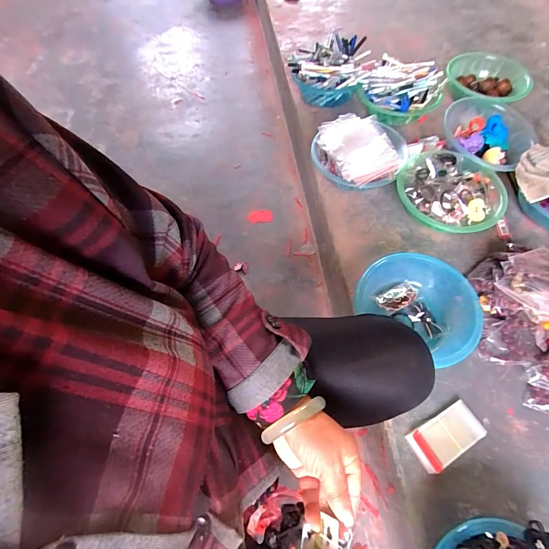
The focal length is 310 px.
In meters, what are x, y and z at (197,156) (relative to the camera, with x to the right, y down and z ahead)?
(-0.294, -0.448, 1.195)

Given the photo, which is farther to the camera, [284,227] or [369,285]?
[284,227]

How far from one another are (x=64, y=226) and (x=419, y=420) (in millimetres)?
609

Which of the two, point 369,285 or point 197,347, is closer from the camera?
point 197,347

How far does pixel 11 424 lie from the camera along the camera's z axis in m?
0.119

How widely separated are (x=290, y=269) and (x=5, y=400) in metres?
0.818

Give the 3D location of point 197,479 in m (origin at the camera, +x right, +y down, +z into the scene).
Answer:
(-0.050, 0.131, 0.199)

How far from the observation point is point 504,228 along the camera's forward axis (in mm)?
727

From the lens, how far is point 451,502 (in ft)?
1.646

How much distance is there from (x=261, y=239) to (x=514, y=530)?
0.810 metres

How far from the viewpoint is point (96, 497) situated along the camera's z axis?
0.154 m

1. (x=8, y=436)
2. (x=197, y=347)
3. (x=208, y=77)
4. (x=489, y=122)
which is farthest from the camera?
(x=208, y=77)

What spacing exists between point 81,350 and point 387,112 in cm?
94.4

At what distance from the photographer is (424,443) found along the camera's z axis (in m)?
0.532

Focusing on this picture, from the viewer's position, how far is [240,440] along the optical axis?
0.330 meters

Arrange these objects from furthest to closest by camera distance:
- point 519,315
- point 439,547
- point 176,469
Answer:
point 519,315 → point 439,547 → point 176,469

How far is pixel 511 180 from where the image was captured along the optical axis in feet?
2.506

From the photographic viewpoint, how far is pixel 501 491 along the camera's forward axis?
50.6 centimetres

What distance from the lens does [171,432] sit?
19.5 cm

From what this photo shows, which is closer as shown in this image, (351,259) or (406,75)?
(351,259)

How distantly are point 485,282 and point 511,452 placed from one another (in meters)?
0.309

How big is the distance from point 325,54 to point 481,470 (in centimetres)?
107.4

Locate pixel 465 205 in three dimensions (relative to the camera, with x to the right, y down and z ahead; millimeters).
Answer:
(417, -150, 678)
